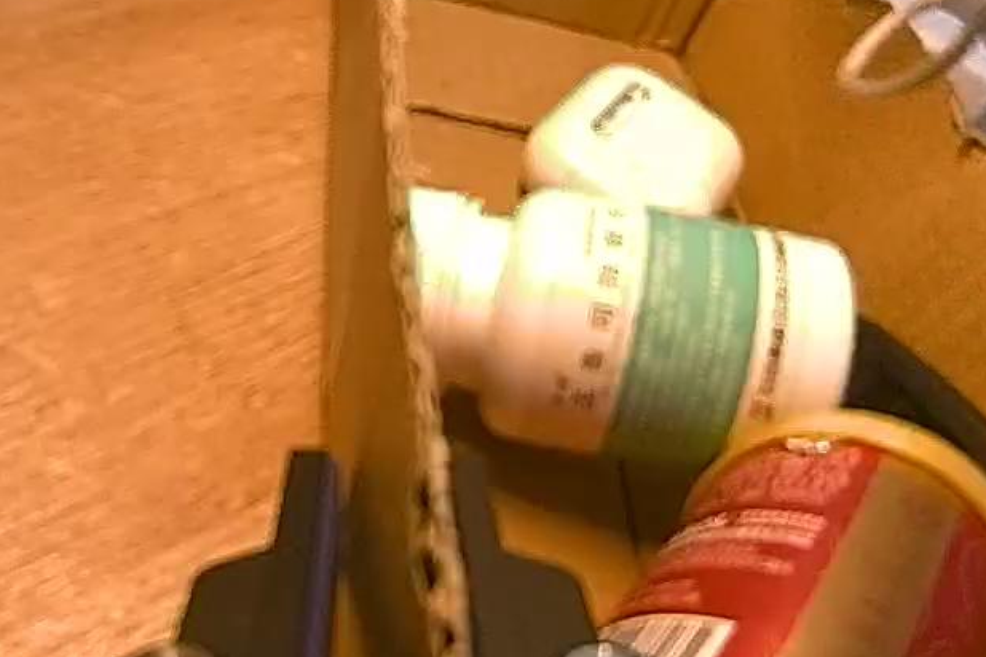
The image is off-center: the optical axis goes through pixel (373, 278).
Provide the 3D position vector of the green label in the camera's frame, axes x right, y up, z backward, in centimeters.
(4.6, -2.0, -13.8)
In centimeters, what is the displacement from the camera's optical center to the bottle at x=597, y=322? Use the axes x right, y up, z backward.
(3.3, -1.2, -13.9)
